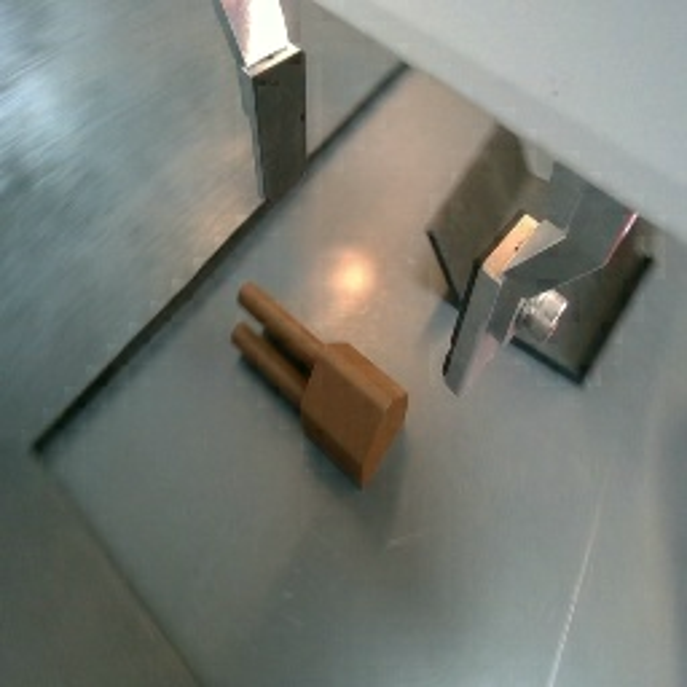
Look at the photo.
### What's the depth to the spot at [489, 615]? Reply in plain English.
The image puts the spot at [489, 615] at a depth of 185 millimetres.

### Which one is deeper in the image, the spot at [46, 419] or the spot at [194, 79]? Reply in plain English.
When the spot at [194, 79] and the spot at [46, 419] are compared by camera distance, the farther is the spot at [194, 79].

### What's nearer the camera in this picture, the spot at [610, 382] or the spot at [422, 36]? Reply in plain English.
Of the spot at [610, 382] and the spot at [422, 36], nearest the camera position is the spot at [422, 36].

### What depth does the camera see the spot at [658, 318] at? Reply in plain English.
The distance between the lens and the spot at [658, 318] is 260 millimetres.

### What's the distance from my viewpoint to the spot at [682, 248]? Reply in plain English.
The distance between the lens and the spot at [682, 248] is 287 millimetres.

### In three-dimensional space, how far apart are the spot at [194, 79] and the spot at [489, 615]? Reply in plain English.
The distance of the spot at [194, 79] from the spot at [489, 615] is about 296 millimetres.

